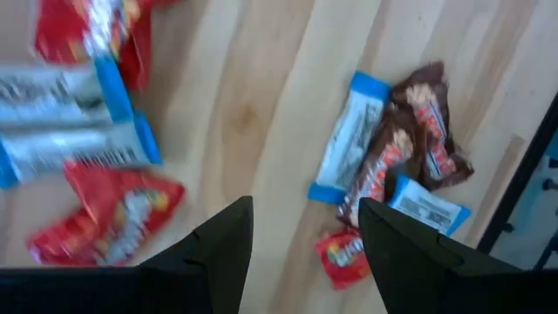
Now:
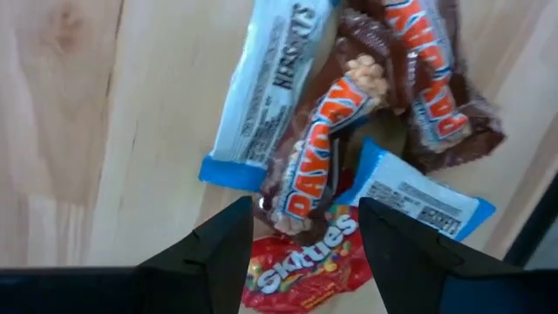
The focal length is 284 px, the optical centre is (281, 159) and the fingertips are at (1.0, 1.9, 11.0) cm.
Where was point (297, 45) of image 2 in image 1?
[367, 125]
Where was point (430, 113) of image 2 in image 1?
[435, 160]
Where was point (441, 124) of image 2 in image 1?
[440, 165]
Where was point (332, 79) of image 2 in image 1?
[386, 143]
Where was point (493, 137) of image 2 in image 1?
[467, 171]
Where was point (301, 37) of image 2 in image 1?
[369, 121]
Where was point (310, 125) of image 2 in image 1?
[375, 167]
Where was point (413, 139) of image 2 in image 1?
[426, 174]
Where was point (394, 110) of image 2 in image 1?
[417, 159]
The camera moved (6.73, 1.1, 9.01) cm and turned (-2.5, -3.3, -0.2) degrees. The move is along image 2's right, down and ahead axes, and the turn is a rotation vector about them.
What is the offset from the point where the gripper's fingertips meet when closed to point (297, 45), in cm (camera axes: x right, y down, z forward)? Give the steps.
Match in image 1: (367, 125)
Lens distortion: small
With the camera's turn undone = (367, 125) rotated by (2.5, 3.3, 0.2) degrees = (386, 112)
Disparity in x = 386 - 297 = 89 px
Pixels from centre = 386 - 281 = 105 px
Depth = (focal length × move right - pixels from centre × move ahead) / disparity = (284 × 6.73 - 105 × 9.01) / 89 = (1911.32 - 946.05) / 89 = 965.27 / 89 = 10.8 cm
Right of the camera = (x - centre x) × depth / focal length = (297 - 281) × 10.8 / 284 = 0.6 cm
Down from the camera = (y - centre y) × depth / focal length = (45 - 159) × 10.8 / 284 = -4.3 cm
From the fingertips = (right, down, depth) - fingertips = (0.6, -4.3, 10.8) - (1.0, 1.9, 11.0) = (-0.4, -6.2, -0.2) cm
If I closed now, would that point be between the fingertips? no
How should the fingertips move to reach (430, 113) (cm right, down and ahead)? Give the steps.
Match in image 1: (435, 160)
Lens distortion: small
With the camera's turn undone = (435, 160) rotated by (2.5, 3.3, 0.2) degrees = (457, 148)
Disparity in y = 148 - 113 = 35 px
Pixels from centre = 148 - 159 = -11 px
Depth = (focal length × move down - pixels from centre × move ahead) / disparity = (284 × 1.1 - (-11) × 9.01) / 35 = (312.4 - (-99.11)) / 35 = 411.51 / 35 = 11.8 cm
Right of the camera = (x - centre x) × depth / focal length = (430 - 281) × 11.8 / 284 = 6.2 cm
Down from the camera = (y - centre y) × depth / focal length = (113 - 159) × 11.8 / 284 = -1.9 cm
From the fingertips = (right, down, depth) - fingertips = (6.2, -1.9, 11.8) - (1.0, 1.9, 11.0) = (5.2, -3.8, 0.8) cm
If I closed now, would that point be between the fingertips? no
